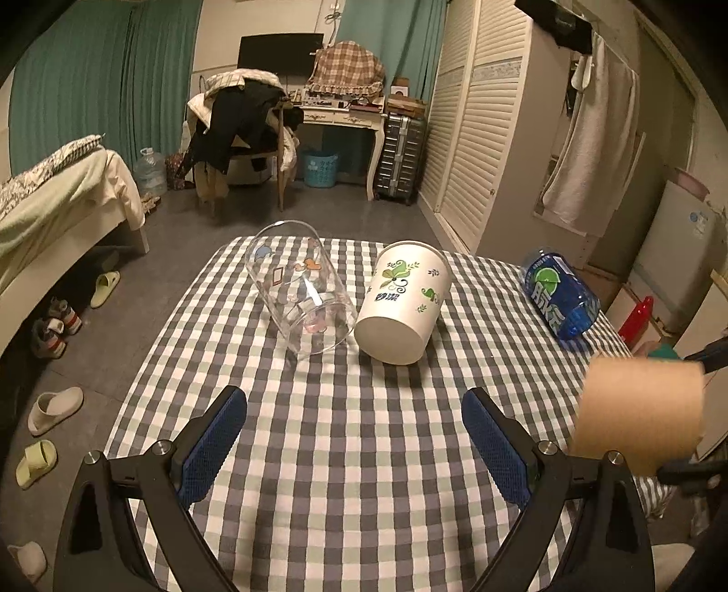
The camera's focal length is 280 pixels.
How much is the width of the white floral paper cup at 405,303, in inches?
2.2
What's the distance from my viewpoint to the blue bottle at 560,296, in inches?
9.7
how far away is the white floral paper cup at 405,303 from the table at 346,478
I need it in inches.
4.6
